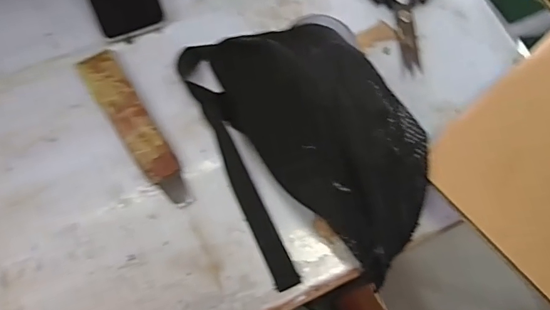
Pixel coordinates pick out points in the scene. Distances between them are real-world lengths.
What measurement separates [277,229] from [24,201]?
0.805ft

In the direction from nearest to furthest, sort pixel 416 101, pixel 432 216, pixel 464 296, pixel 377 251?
pixel 377 251 → pixel 432 216 → pixel 416 101 → pixel 464 296

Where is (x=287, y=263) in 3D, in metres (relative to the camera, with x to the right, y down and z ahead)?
(0.012, 0.102, 0.417)

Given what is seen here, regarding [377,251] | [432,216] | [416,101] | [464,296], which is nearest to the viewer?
[377,251]

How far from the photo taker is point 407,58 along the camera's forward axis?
48.3 cm

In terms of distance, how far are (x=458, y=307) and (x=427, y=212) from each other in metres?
0.44

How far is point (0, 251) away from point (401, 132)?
38.0cm

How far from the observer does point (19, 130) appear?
0.45 m

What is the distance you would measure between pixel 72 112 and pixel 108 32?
9.5 cm

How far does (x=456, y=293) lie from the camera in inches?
30.32

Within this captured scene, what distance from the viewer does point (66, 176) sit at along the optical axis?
0.44 m

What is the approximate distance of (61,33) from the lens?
49.0 centimetres

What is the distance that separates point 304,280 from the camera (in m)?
0.41

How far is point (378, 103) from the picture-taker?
0.38 m

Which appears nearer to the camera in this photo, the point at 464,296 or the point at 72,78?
the point at 72,78

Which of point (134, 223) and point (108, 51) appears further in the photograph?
point (108, 51)

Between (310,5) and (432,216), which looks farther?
(310,5)

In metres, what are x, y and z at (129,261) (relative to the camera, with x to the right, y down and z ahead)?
(-0.137, 0.100, 0.418)

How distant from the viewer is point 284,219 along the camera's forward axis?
43.0 cm

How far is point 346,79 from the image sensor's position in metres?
0.38

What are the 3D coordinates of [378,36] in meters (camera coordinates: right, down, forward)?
(0.117, -0.133, 0.500)

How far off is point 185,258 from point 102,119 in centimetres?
16.8

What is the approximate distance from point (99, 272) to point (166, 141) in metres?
0.14
